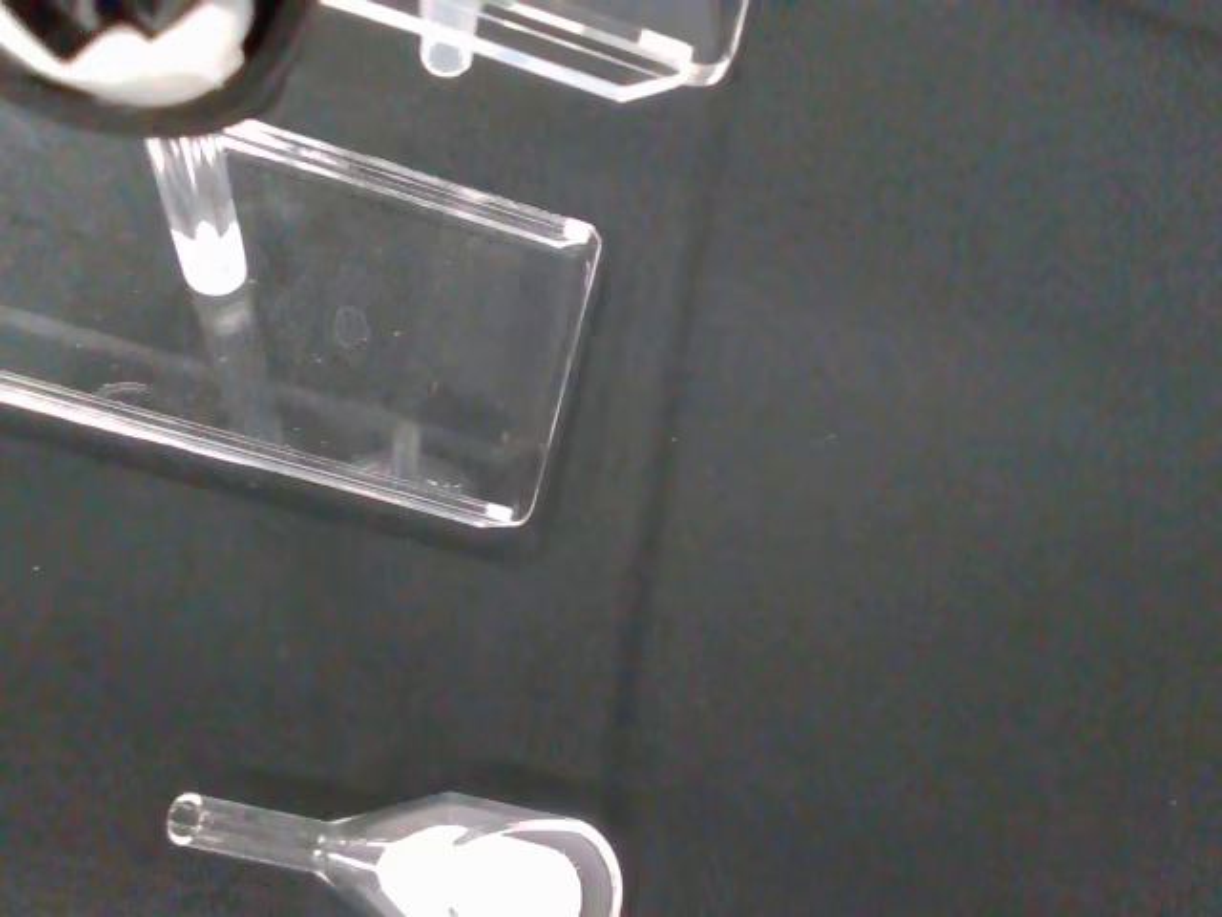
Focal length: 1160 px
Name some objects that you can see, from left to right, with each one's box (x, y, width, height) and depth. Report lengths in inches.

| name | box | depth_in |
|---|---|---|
| clear acrylic rack | [0, 0, 747, 527] | 12.8 |
| clear glass tube | [145, 136, 103, 160] | 10.9 |
| clear glass funnel | [168, 793, 454, 124] | 10.9 |

